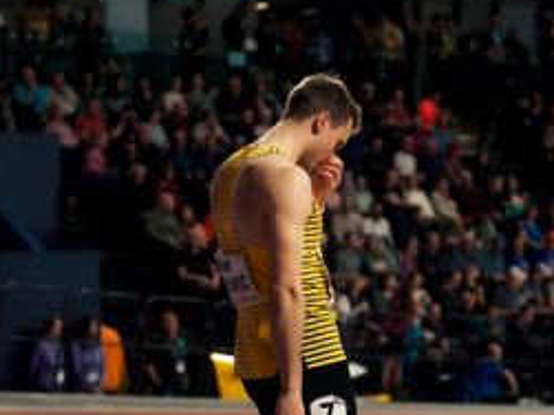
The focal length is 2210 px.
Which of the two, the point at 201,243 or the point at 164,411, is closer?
the point at 164,411

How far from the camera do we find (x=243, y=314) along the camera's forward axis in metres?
7.17

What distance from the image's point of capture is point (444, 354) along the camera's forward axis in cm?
2490

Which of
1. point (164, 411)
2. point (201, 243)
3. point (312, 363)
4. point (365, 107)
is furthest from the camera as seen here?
point (365, 107)

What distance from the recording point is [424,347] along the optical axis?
81.5 feet

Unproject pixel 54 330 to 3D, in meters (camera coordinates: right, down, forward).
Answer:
(-2.19, 1.20, 21.74)

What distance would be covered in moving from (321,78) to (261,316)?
81 centimetres

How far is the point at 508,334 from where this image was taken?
2570cm

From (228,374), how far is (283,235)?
15.9 m

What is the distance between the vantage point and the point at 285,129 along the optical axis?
719 cm

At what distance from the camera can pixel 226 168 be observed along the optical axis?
7211 millimetres

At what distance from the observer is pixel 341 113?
7.25 metres

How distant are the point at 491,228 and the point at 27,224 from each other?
6.30 meters

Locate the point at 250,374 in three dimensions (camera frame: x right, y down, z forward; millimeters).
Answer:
(-86, 540, 7155)

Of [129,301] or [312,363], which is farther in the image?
[129,301]

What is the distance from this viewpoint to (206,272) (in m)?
23.9

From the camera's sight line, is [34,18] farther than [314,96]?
Yes

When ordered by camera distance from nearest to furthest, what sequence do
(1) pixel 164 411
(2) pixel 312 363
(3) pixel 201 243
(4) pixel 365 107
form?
(2) pixel 312 363, (1) pixel 164 411, (3) pixel 201 243, (4) pixel 365 107

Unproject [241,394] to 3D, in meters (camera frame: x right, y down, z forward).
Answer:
(-0.37, 1.94, 23.00)

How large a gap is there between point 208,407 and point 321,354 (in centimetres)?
1422

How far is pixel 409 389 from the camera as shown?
81.2ft

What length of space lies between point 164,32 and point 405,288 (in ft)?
28.2

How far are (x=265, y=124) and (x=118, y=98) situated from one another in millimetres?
1853
